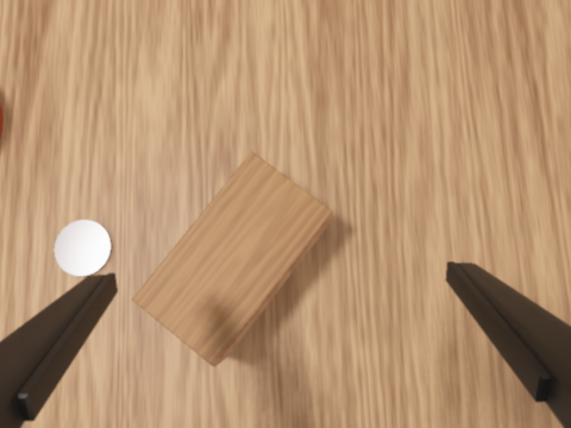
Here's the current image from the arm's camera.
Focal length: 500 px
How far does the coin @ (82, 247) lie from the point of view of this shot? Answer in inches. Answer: Approximately 7.7 inches.
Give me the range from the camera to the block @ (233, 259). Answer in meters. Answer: Approximately 0.165 meters.
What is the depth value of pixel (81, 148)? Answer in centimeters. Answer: Approximately 20.6 centimeters.
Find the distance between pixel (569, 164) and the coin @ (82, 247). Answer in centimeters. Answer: Approximately 19.4 centimeters.
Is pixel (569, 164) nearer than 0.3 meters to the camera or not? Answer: Yes.
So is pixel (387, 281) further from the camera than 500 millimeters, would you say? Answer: No.
